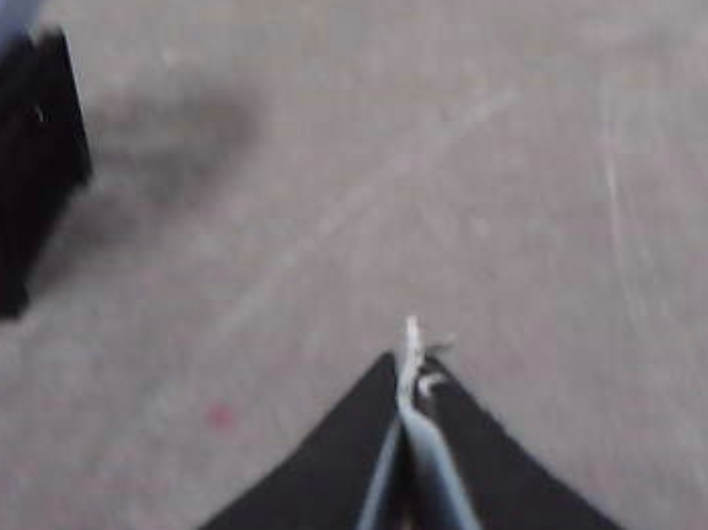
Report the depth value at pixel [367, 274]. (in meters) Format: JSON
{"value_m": 0.383}
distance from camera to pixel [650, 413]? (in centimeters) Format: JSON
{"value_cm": 31.1}
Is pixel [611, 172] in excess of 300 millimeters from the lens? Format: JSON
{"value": true}
